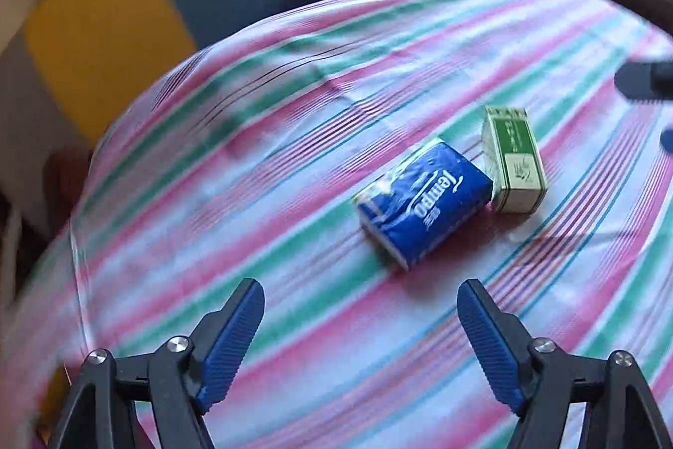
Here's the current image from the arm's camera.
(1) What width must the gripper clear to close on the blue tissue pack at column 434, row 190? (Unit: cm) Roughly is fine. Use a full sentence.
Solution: From the image, the width of the blue tissue pack at column 434, row 190 is estimated at 5 cm.
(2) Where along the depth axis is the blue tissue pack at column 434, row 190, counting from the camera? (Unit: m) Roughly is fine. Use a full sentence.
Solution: The range from the camera to the blue tissue pack at column 434, row 190 is 0.18 m.
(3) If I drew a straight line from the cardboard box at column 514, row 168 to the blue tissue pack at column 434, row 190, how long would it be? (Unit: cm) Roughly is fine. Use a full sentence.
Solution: distance from the cardboard box at column 514, row 168 to the blue tissue pack at column 434, row 190 is roughly 5 cm
